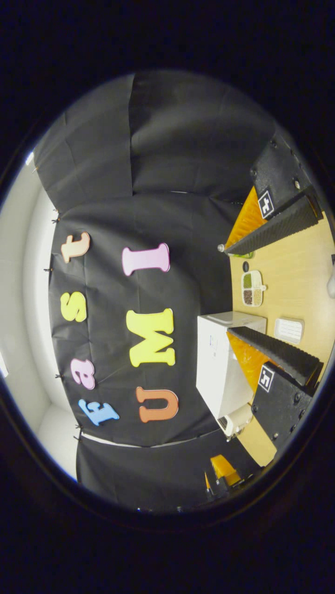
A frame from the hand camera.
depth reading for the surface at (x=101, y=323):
79 centimetres
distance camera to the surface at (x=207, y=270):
87 centimetres
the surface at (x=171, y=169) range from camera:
61 centimetres
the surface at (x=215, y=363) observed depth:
52 centimetres
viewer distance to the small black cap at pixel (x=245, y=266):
64 centimetres
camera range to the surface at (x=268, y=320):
49 centimetres
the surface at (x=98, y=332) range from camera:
79 centimetres
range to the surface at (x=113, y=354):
79 centimetres
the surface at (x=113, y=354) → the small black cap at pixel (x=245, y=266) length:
97 centimetres
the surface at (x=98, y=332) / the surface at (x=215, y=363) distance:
75 centimetres
